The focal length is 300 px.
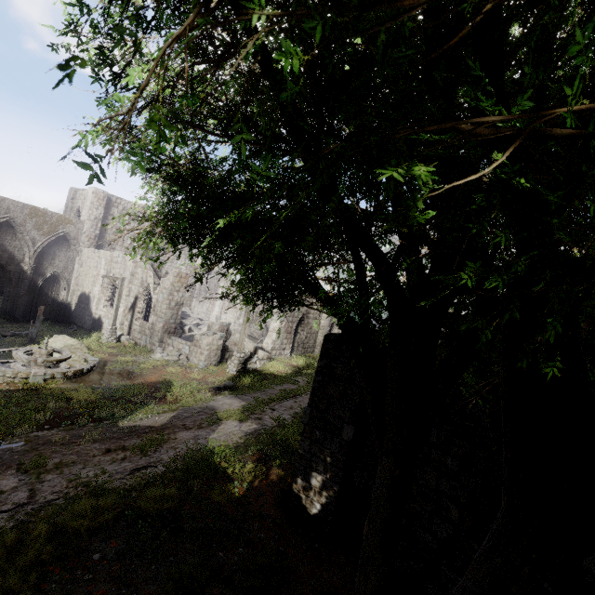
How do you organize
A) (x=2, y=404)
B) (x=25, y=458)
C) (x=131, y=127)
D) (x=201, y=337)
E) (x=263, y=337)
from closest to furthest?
(x=131, y=127), (x=25, y=458), (x=2, y=404), (x=201, y=337), (x=263, y=337)

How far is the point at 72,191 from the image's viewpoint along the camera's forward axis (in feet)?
103

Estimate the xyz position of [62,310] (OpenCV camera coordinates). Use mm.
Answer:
(-22562, 1206, 28594)

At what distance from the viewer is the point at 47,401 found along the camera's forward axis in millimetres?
10656

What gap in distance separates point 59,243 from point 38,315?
13.8 m

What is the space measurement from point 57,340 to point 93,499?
13509mm

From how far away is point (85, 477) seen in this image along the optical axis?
289 inches

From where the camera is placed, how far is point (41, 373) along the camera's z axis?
11.9m

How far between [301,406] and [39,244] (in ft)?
89.3

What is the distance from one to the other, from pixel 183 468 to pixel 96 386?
697 cm

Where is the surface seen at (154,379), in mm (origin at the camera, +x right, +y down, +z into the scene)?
(-7057, 4068, 14711)

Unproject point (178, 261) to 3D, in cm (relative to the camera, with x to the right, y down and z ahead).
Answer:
(-1528, -458, 3806)

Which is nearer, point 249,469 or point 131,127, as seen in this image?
point 131,127

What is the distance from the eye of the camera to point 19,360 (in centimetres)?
1257

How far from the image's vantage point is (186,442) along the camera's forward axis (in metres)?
9.69

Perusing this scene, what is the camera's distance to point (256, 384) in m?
16.4

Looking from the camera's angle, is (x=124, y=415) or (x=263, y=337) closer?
(x=124, y=415)

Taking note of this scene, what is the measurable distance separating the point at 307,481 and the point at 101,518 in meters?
4.48

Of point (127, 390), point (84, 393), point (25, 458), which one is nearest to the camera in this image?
point (25, 458)

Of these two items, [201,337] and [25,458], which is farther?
[201,337]

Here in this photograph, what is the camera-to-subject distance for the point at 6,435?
27.7 ft

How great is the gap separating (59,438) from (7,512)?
288cm

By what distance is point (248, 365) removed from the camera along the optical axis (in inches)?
792
